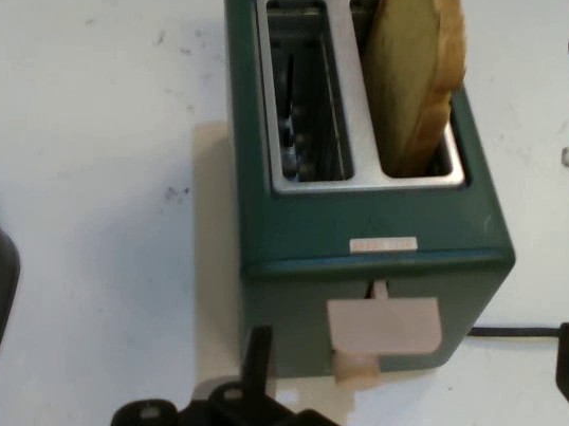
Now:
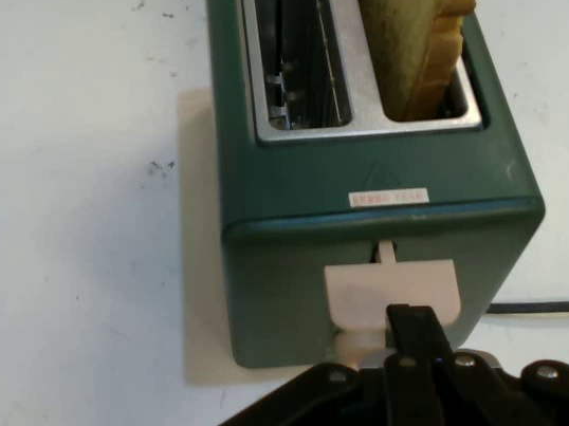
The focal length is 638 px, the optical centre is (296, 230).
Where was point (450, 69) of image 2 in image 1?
[439, 133]
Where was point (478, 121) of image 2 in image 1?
[461, 180]
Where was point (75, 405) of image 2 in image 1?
[98, 409]
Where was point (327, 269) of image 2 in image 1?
[329, 302]
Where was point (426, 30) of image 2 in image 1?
[420, 100]
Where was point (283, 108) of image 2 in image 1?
[292, 148]
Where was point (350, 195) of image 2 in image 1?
[351, 241]
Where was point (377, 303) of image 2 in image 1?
[370, 333]
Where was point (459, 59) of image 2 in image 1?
[447, 126]
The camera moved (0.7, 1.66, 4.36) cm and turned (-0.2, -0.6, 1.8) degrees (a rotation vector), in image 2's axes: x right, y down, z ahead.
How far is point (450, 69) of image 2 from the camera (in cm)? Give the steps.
In image 1: (439, 133)
Lens distortion: small
Without the rotation = (439, 133) rotated by (0.2, 0.6, -1.8) degrees = (443, 126)
Disparity in y = 126 - 69 = 57 px
Pixels from centre = 126 - 230 = -104 px
Depth = (focal length * move down - pixels from centre * move ahead) / disparity = (638 * 1.66 - (-104) * 4.36) / 57 = (1059.08 - (-453.44)) / 57 = 1512.52 / 57 = 26.5 cm
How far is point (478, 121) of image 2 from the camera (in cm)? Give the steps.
In image 1: (461, 180)
Lens distortion: small
Without the rotation = (461, 180) rotated by (0.2, 0.6, -1.8) degrees = (467, 172)
Disparity in y = 172 - 121 = 51 px
Pixels from centre = 172 - 230 = -58 px
Depth = (focal length * move down - pixels from centre * move ahead) / disparity = (638 * 1.66 - (-58) * 4.36) / 51 = (1059.08 - (-252.88)) / 51 = 1311.96 / 51 = 25.7 cm
